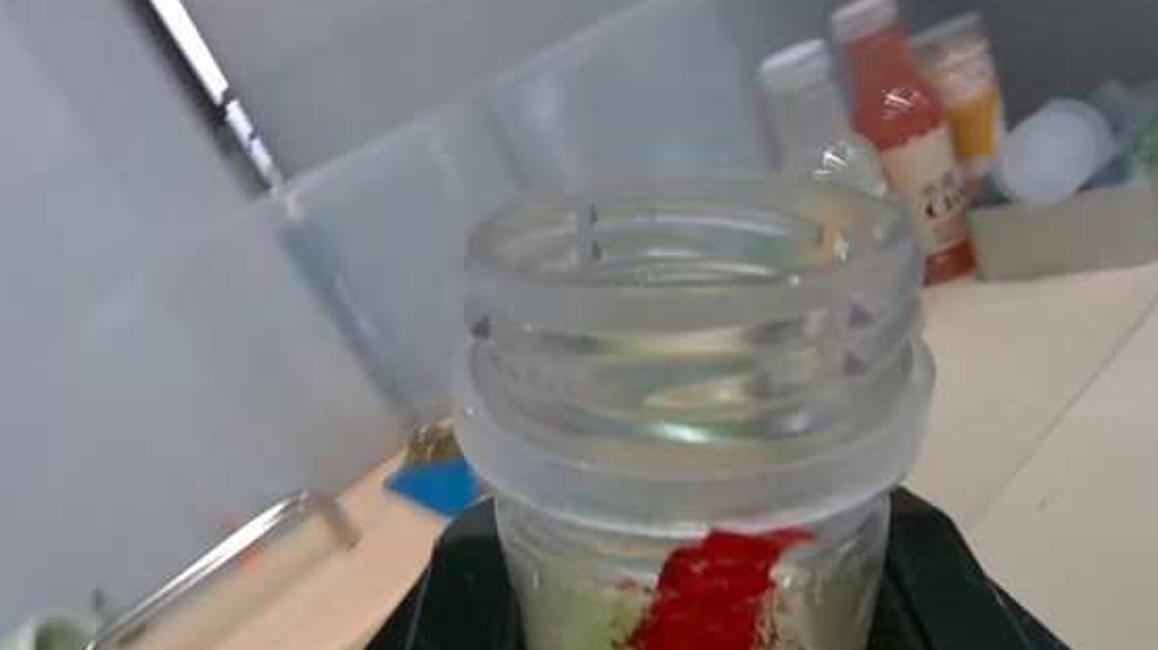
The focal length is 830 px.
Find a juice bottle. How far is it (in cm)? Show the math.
Position in the image: (897, 103)
Opposite edges: (848, 4), (968, 271)
Apparent size = √((968 - 848)² + (271 - 4)²) = 293 px
Physical size ≈ 19.1 cm
Depth = focal length × physical size / apparent size = 830 × 19.1 / 293 = 54.1 cm
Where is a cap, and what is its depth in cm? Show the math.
Position in the image: (864, 15)
Opposite edges: (832, 29), (896, 4)
Apparent size = √((896 - 832)² + (29 - 4)²) = 69 px
Physical size ≈ 4.2 cm
Depth = focal length × physical size / apparent size = 830 × 4.2 / 69 = 50.5 cm
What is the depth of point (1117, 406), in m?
0.389
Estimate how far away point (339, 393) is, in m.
0.401
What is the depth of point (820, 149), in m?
0.484
